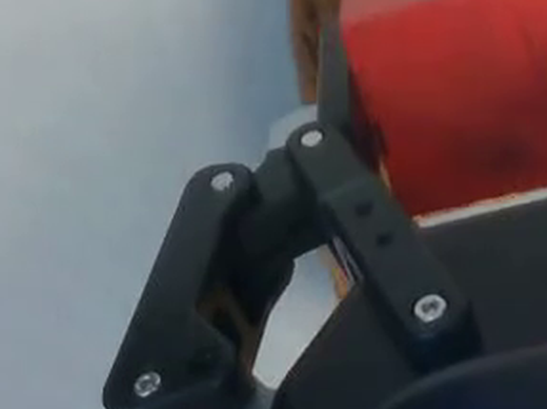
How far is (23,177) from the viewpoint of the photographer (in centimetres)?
44.3

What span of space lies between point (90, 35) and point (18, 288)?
0.398 ft

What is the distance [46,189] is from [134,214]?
1.36 inches

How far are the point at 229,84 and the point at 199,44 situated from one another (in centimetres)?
1.8

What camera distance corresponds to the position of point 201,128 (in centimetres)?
42.3

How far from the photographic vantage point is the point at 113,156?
43.4cm

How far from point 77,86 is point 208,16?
57mm

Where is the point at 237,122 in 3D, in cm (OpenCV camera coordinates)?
(-1.3, -3.0, 42.0)

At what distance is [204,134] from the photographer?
1.392ft

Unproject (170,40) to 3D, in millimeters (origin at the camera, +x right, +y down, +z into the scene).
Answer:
(-36, -57, 405)

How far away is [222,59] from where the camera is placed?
40.7 cm

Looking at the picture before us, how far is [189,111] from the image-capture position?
0.420 metres

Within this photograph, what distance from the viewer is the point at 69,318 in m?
0.480

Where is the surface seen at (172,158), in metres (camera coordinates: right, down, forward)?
(-0.038, -0.017, 0.432)

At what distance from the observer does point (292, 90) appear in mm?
410

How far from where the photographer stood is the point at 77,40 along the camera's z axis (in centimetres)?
40.9
